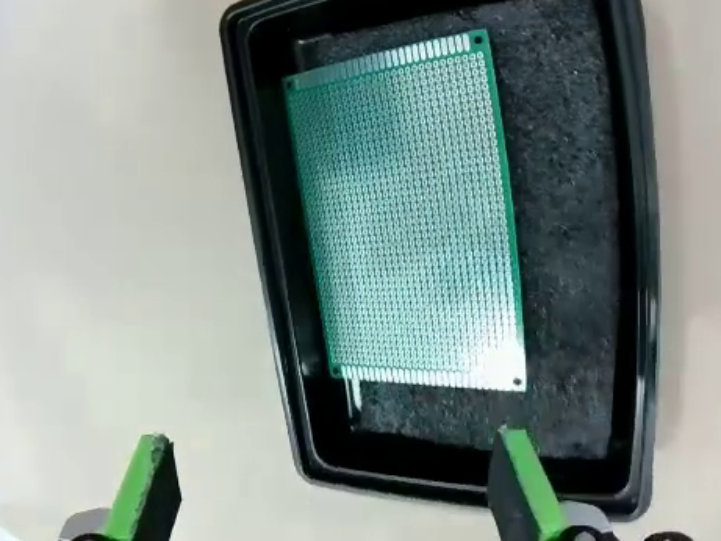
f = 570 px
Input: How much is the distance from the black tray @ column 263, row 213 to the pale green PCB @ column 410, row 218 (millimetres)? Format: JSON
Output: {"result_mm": 53}
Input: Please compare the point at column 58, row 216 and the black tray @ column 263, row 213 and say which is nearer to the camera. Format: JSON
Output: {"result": "black tray @ column 263, row 213"}
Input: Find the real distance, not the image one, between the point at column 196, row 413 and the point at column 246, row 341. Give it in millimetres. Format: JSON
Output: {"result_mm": 63}
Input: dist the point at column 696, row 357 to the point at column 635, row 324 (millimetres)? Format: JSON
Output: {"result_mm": 38}
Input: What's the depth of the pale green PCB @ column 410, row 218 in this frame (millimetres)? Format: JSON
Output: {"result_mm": 195}
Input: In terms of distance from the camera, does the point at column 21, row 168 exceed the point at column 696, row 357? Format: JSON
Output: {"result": true}
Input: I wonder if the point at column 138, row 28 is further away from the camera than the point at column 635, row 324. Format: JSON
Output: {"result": true}
